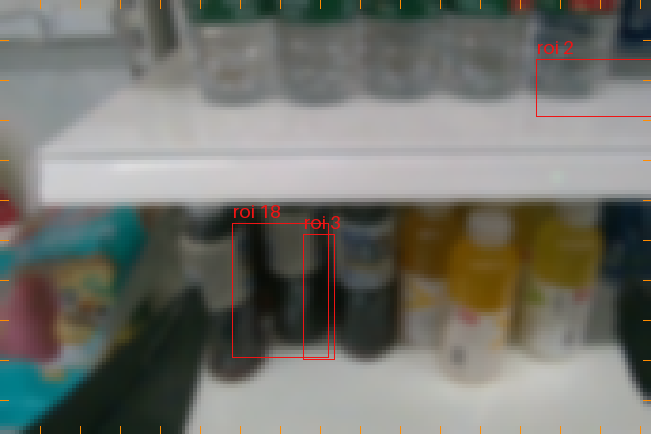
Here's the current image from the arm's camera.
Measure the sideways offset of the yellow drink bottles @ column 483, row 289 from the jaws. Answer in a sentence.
Taken left-right from the claw, the yellow drink bottles @ column 483, row 289 are located 10.1 centimeters to the right.

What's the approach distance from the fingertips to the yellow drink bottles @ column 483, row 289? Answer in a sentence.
Counting only the direction the gripper points, the yellow drink bottles @ column 483, row 289 are ahead of the jaw tips by 27.0 centimeters.

